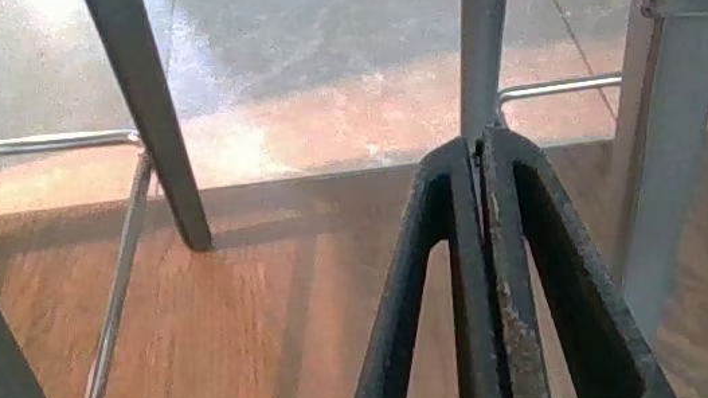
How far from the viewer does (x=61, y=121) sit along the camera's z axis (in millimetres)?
1233

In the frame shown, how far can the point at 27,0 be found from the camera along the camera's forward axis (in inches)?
57.72

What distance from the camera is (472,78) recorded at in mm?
887

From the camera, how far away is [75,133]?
3.651 ft

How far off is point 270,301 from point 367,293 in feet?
0.357

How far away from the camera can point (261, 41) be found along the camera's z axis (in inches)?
52.75

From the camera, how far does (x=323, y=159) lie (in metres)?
1.139

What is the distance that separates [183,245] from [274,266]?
0.119 metres

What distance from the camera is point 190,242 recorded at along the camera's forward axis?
1028 millimetres

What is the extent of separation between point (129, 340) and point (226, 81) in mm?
458

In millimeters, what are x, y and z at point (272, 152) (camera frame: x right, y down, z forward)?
(-104, -62, 1155)

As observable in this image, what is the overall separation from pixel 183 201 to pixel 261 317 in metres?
0.159

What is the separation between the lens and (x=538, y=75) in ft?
4.041

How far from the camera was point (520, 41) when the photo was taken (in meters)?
1.302

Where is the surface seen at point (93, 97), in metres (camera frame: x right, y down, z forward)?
(-0.370, -0.147, 1.269)

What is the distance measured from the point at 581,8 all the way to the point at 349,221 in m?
0.569

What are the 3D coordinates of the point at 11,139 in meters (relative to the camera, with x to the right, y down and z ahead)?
(-0.430, -0.077, 1.126)
